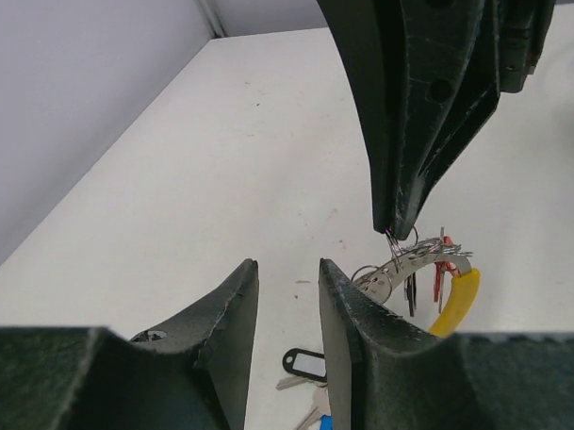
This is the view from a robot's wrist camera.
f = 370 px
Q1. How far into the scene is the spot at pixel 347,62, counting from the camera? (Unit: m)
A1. roughly 0.137m

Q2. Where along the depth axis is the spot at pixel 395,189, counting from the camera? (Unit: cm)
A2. roughly 16.4cm

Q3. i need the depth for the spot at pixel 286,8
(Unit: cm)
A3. roughly 74.0cm

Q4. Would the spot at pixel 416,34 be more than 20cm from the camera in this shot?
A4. nope

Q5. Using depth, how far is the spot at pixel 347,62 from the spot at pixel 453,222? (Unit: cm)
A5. roughly 25.9cm

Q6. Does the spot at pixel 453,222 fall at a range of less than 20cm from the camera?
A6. nope

